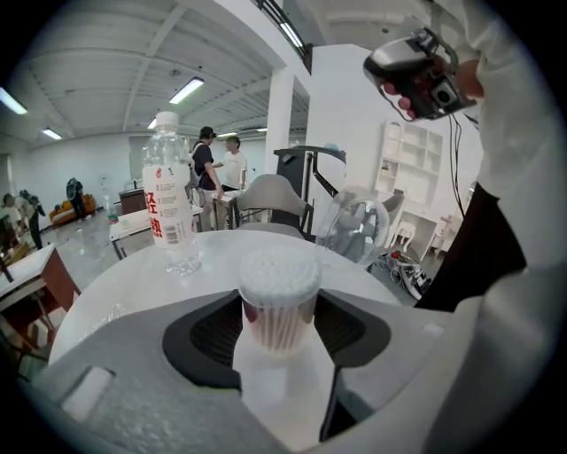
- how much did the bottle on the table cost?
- Can't tell from a photo.
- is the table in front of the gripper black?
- No, it's white.
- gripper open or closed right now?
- The jaws are partly open, with a small clear container between them.
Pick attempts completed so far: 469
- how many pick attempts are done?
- 469 pick attempts.
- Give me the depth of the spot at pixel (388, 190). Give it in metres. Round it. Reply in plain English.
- It's about 1.7 m away.
